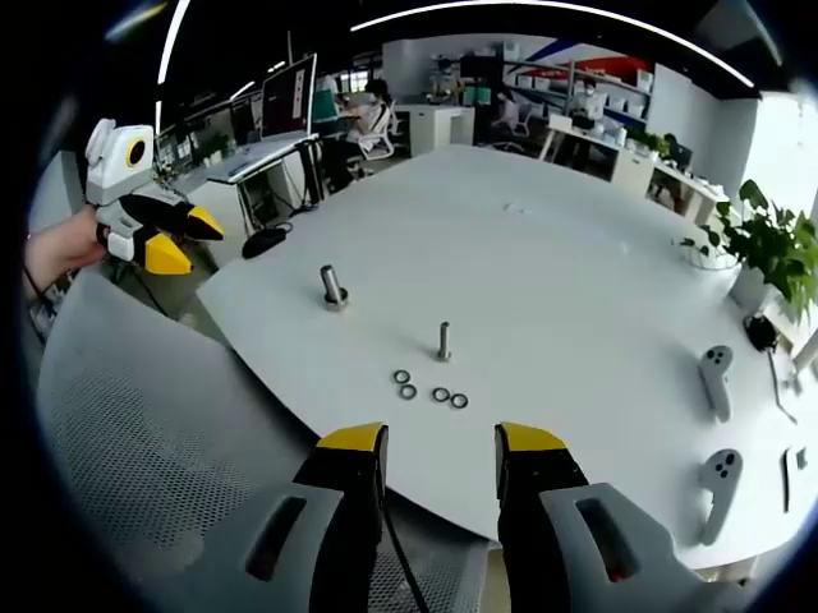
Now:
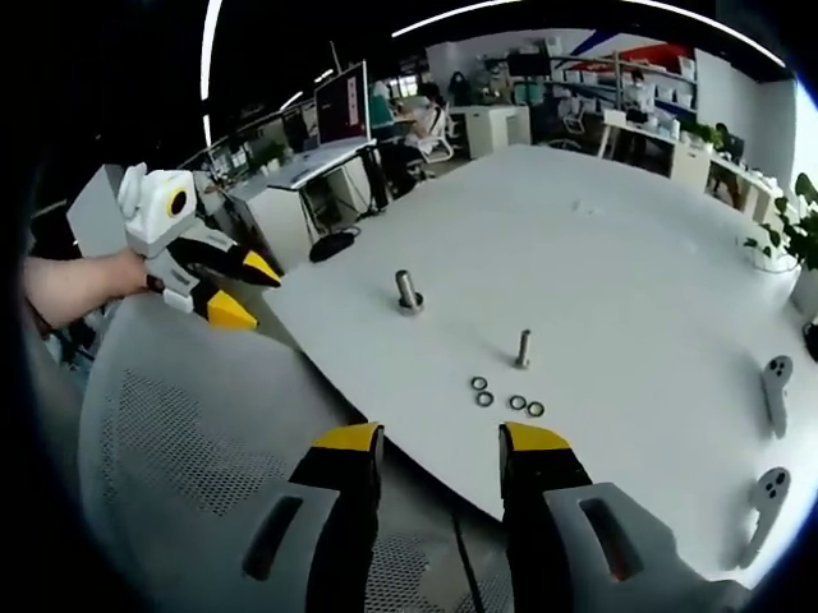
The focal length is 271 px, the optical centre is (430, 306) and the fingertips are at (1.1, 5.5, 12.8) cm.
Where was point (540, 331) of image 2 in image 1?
[462, 325]
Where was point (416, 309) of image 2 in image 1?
[340, 304]
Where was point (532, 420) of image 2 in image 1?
[457, 412]
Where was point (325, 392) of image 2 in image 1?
[254, 389]
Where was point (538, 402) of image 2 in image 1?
[462, 394]
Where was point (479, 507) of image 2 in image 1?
[420, 504]
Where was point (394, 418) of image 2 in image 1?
[319, 413]
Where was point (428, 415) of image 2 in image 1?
[353, 409]
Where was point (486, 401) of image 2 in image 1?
[409, 393]
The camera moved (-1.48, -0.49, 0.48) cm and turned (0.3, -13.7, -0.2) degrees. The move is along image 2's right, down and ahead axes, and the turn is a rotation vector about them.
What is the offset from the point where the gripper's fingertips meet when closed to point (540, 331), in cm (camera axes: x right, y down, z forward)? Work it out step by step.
Match in image 1: (462, 325)
Lens distortion: small
Without the rotation = (462, 325) rotated by (-0.3, 13.7, 0.2) degrees = (531, 328)
Parallax in x = 531 - 540 = -9 px, too small to triangulate
Depth by eye ≈ 31.7 cm
Right of the camera ≈ 13.6 cm
Down from the camera ≈ 3.0 cm
From the fingertips = (right, down, depth) - fingertips = (13.6, 3.0, 31.7) - (1.1, 5.5, 12.8) = (12.5, -2.5, 18.9) cm
Between the fingers? no
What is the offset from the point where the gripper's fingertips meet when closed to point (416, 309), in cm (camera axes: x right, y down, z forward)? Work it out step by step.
Match in image 1: (340, 304)
Lens distortion: small
Without the rotation = (340, 304) rotated by (-0.3, 13.7, 0.2) degrees = (408, 305)
Parallax in x = 408 - 416 = -8 px, too small to triangulate
Depth by eye ≈ 37.3 cm
Right of the camera = (x - centre x) * depth / focal length = (416 - 430) * 37.3 / 271 = -1.9 cm
Down from the camera = (y - centre y) * depth / focal length = (309 - 306) * 37.3 / 271 = 0.4 cm
From the fingertips = (right, down, depth) - fingertips = (-1.9, 0.4, 37.3) - (1.1, 5.5, 12.8) = (-3.0, -5.1, 24.5) cm
Between the fingers? no
